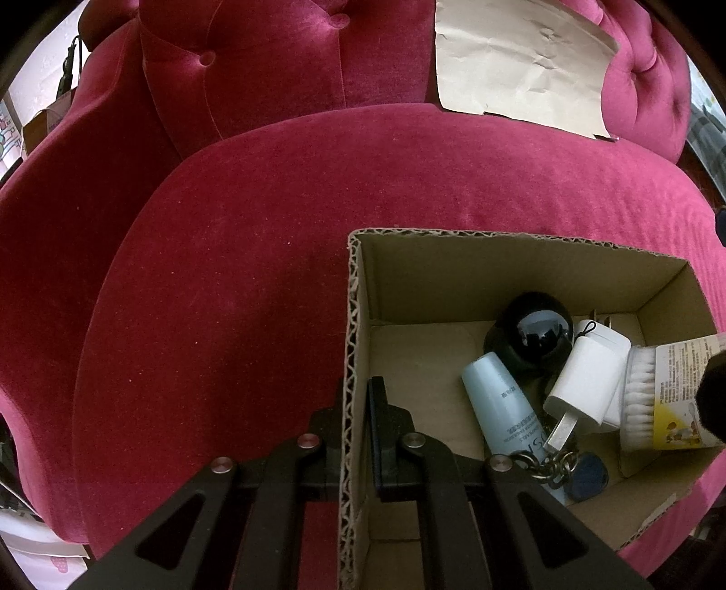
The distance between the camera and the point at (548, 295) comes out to 0.11 m.
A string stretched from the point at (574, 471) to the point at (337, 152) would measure 0.29 m.
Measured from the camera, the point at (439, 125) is 0.24 m away.
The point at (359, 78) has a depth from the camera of 0.27 m.
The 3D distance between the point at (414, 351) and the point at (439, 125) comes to 0.25 m.
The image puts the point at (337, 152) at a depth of 0.23 m.
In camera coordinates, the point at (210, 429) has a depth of 0.13 m.
